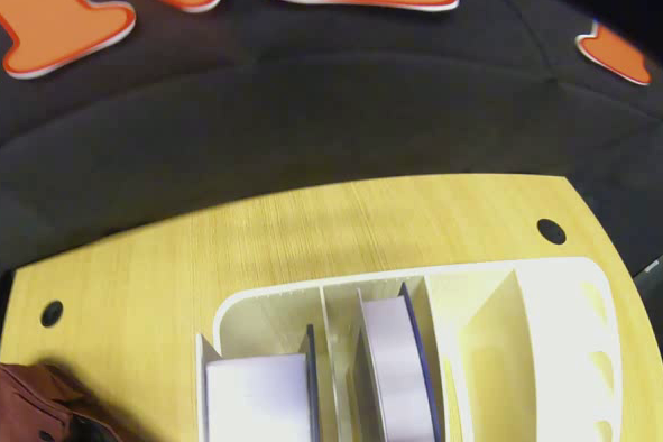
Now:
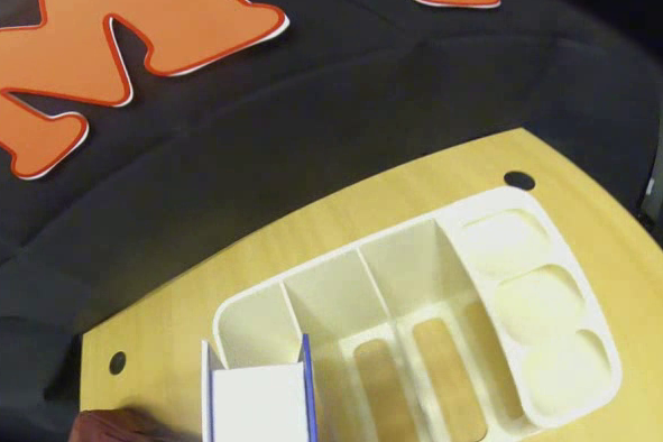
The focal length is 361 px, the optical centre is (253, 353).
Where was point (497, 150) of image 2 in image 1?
[535, 192]
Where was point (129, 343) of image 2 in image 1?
[70, 293]
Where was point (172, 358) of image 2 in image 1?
[122, 323]
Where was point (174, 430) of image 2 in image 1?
[105, 406]
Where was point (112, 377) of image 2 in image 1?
[43, 330]
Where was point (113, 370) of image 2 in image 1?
[45, 322]
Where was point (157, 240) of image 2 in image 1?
[142, 183]
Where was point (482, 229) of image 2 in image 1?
[549, 294]
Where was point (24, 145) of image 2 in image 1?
[35, 32]
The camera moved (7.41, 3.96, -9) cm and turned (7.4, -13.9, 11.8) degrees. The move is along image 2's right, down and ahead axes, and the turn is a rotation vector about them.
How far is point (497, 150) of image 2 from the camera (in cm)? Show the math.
In image 1: (535, 192)
Lens distortion: too large to triangulate
Depth by eye ~ 41.8 cm
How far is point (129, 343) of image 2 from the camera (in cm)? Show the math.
In image 1: (70, 293)
Lens distortion: too large to triangulate
Depth by eye ~ 72.9 cm
